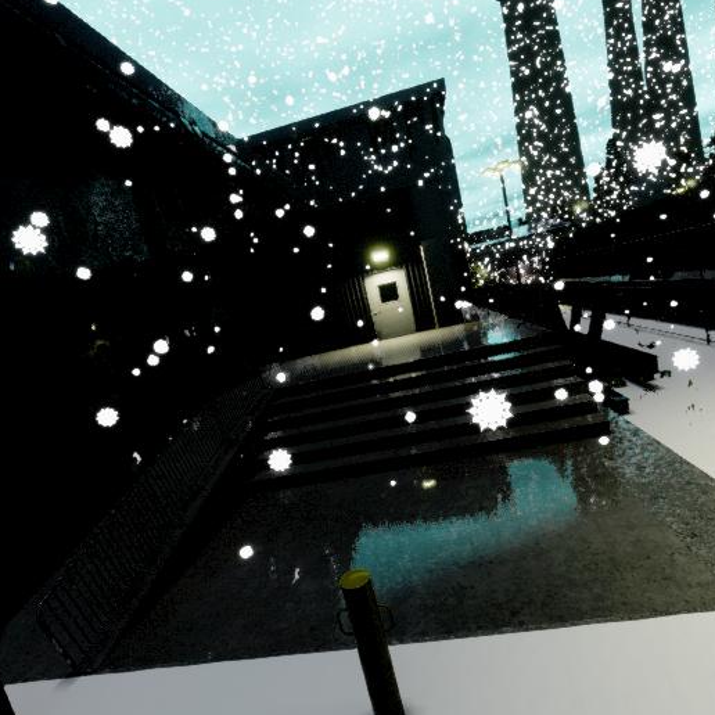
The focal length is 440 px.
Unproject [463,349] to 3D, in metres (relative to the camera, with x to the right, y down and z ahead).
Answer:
(2.41, -0.14, 9.92)

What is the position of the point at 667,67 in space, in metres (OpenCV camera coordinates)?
(6.69, -6.22, 9.55)

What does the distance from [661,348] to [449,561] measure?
433 inches

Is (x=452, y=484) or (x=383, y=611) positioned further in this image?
(x=452, y=484)

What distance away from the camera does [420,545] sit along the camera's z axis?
17.4ft

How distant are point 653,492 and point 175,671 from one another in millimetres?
5603

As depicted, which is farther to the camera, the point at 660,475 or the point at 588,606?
the point at 660,475

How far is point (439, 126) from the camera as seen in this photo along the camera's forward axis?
2991cm

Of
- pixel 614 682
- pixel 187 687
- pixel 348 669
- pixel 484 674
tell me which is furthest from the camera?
pixel 187 687

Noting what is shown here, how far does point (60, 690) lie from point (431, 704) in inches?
143

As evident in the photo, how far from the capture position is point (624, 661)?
3.06 m

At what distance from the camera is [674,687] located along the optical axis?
2.78 meters

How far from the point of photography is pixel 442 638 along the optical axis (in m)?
3.79

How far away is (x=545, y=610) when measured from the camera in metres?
3.81

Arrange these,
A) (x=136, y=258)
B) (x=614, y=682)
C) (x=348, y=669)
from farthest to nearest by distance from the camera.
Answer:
(x=136, y=258), (x=348, y=669), (x=614, y=682)

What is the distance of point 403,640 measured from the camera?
387 cm

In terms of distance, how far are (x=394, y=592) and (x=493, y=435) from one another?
3.90 metres

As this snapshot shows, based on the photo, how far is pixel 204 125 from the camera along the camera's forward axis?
1619 cm

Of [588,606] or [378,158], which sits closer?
[588,606]

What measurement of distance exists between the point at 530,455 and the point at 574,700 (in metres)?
4.51

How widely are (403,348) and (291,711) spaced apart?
9989 millimetres

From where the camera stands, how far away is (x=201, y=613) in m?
5.04

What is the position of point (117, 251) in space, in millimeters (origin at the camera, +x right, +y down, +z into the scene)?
(-6103, -2663, 11750)
